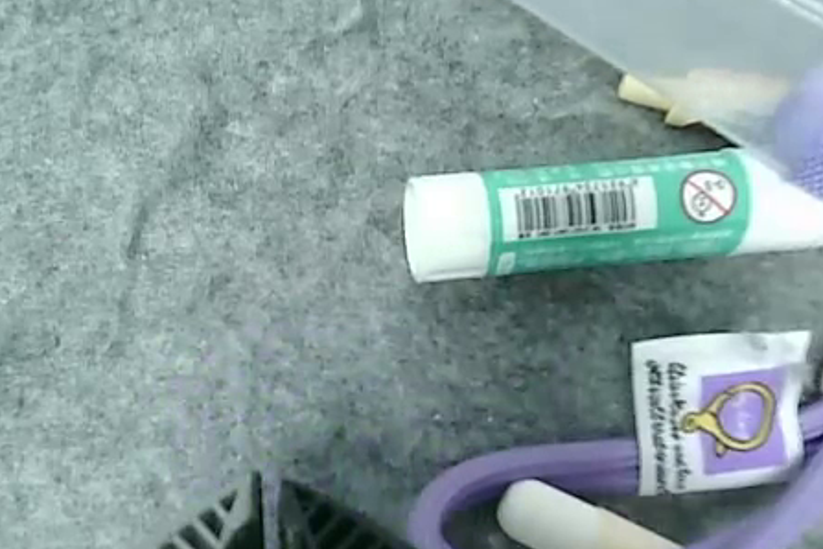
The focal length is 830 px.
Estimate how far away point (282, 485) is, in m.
0.134
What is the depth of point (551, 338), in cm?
16.2
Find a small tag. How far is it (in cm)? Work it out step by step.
Location: (715, 395)
Edges: (720, 334), (728, 486)
Span in the image = sqrt((728 - 720)^2 + (486 - 334)^2) = 152 px
Real span: about 2.8 cm
Distance from the camera = focal length * real span / span in the image = 830 * 2.8 / 152 = 15.3 cm
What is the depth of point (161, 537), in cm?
11.5
